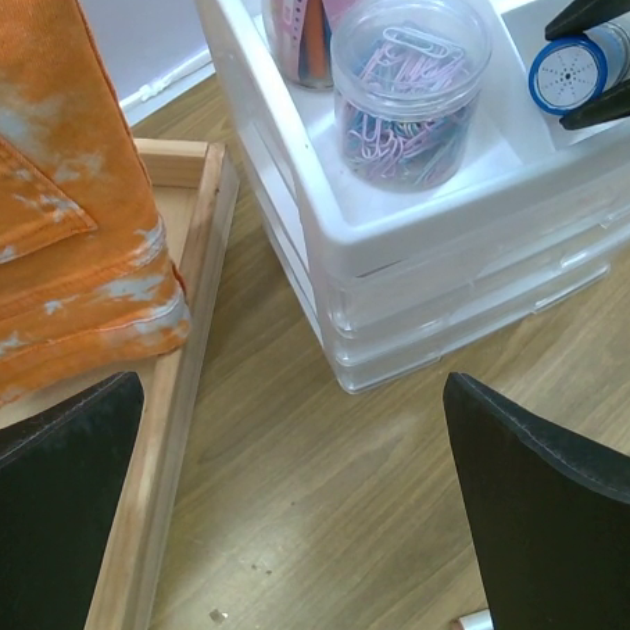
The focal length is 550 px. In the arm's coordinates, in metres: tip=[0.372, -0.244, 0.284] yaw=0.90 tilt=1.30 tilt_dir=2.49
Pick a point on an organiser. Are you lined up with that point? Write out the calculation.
Organiser: pixel (371, 257)
Going straight down, the gripper lands at: (332, 497)
Offset right in the picture ≈ 0.026 m
Offset up in the picture ≈ 0.068 m
Picture right, in the arm's axes = (cos(yaw), sin(yaw)) = (cos(0.90), sin(0.90)) = (0.622, 0.783)
Picture up, in the arm's axes = (-sin(yaw), cos(yaw)) = (-0.783, 0.622)
Move = offset right · picture right + offset up · picture up = 0.026 · (0.622, 0.783) + 0.068 · (-0.783, 0.622) = (-0.037, 0.063) m
New position = tip + move = (0.372, -0.244) + (-0.037, 0.063) = (0.335, -0.181) m
Length of the move = √((-0.037)² + 0.063²) = 0.073 m
Lined up (within 0.02 m)? 0.073 ≥ 0.02, so no
